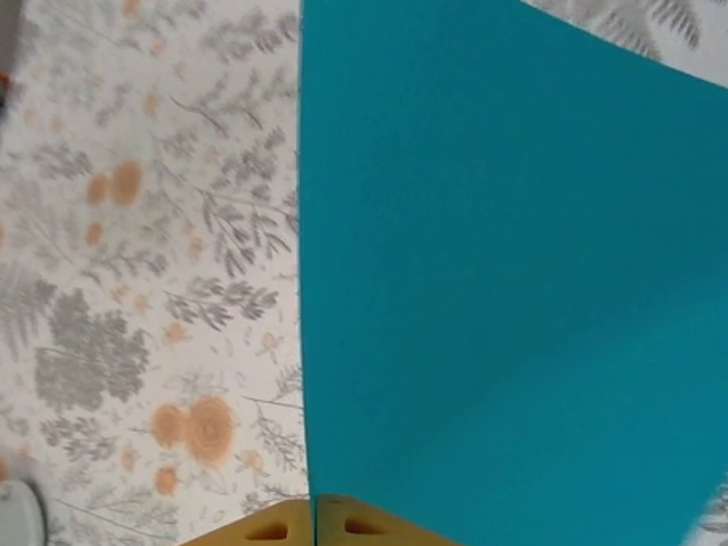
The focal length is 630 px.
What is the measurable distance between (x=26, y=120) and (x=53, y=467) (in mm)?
347

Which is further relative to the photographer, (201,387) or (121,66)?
(121,66)

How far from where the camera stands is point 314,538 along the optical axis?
75 millimetres

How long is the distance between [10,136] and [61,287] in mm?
204

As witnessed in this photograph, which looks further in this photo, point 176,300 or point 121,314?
point 121,314

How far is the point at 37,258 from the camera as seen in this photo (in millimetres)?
564

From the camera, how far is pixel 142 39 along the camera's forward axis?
52.5 cm

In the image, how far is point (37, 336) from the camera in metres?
0.544

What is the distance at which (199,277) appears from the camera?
0.443 metres

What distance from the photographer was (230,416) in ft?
1.338

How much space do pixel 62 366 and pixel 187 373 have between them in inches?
6.16

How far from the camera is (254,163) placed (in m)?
0.432

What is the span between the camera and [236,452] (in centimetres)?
40.0

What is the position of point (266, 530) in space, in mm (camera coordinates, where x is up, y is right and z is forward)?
(-33, -13, 79)

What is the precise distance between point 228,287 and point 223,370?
0.186ft

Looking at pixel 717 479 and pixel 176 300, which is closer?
pixel 717 479

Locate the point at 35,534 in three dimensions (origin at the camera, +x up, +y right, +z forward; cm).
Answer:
(-21.5, -27.0, 48.4)
